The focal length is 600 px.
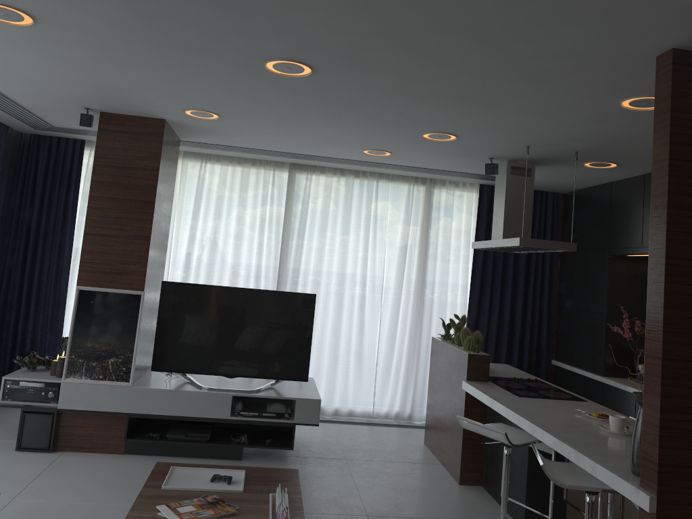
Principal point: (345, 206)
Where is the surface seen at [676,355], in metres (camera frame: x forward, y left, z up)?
(2.36, -1.31, -0.59)

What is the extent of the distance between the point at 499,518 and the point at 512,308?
2828 millimetres

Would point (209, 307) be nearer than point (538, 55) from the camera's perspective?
No

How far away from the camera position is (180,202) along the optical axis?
6123 millimetres

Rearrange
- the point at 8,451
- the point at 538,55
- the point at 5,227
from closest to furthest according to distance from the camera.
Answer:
the point at 538,55 → the point at 8,451 → the point at 5,227

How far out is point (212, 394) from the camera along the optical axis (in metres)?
4.49

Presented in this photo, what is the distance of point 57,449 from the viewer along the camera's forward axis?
437cm

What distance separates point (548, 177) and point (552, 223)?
1.05m

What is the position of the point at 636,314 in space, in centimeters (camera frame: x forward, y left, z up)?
(549, -267, -100)

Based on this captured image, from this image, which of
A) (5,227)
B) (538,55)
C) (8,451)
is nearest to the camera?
(538,55)

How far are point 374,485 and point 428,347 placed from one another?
2177 millimetres

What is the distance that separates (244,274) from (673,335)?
4472 millimetres

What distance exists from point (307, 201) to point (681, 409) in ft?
14.2

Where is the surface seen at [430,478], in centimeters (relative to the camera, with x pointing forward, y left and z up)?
(452, -64, -206)

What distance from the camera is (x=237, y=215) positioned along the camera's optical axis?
20.3 ft

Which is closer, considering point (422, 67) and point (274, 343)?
point (422, 67)

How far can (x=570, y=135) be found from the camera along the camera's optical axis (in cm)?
405

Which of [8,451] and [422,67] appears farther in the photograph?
[8,451]

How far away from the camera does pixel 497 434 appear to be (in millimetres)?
3325

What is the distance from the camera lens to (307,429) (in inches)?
219

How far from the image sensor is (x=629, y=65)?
2.71 m

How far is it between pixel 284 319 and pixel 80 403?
1.60 meters

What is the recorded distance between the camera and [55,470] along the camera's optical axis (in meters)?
4.00
